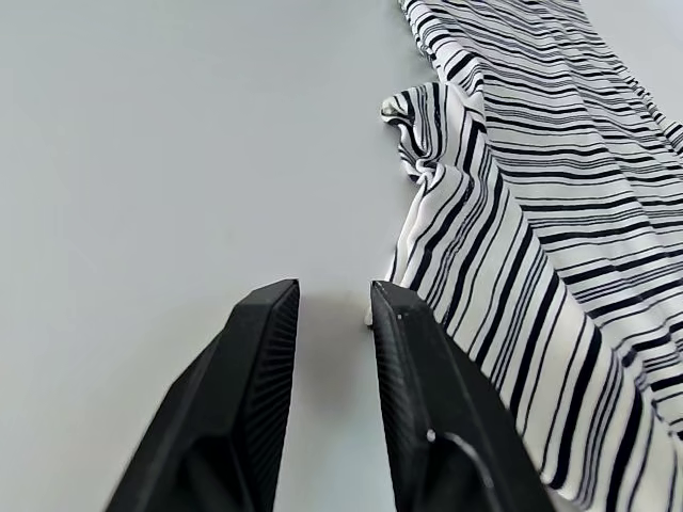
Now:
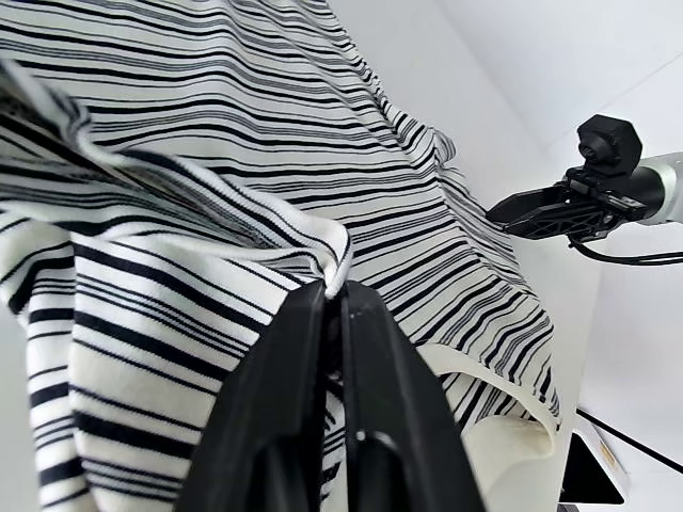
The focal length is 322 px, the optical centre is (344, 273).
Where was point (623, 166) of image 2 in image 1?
out of view
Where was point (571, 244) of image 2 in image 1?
out of view
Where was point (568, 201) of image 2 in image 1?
out of view
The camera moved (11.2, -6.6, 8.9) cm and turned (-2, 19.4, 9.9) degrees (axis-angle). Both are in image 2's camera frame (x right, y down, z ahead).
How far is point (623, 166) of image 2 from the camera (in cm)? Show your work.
Match in image 1: out of view, so can't triangulate
Estimated depth ≈ 26.9 cm
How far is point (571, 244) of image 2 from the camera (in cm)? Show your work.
Match in image 1: out of view, so can't triangulate
Estimated depth ≈ 32.7 cm
